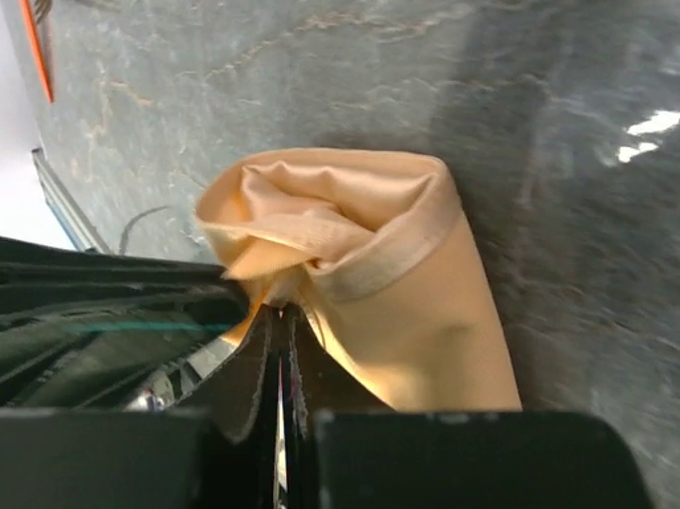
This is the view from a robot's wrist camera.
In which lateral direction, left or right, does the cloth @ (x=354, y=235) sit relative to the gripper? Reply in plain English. right
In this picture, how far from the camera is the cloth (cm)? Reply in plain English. The cloth sits about 12.1 cm away.
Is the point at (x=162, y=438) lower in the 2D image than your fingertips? Yes.
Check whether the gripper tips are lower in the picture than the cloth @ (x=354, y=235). Yes.
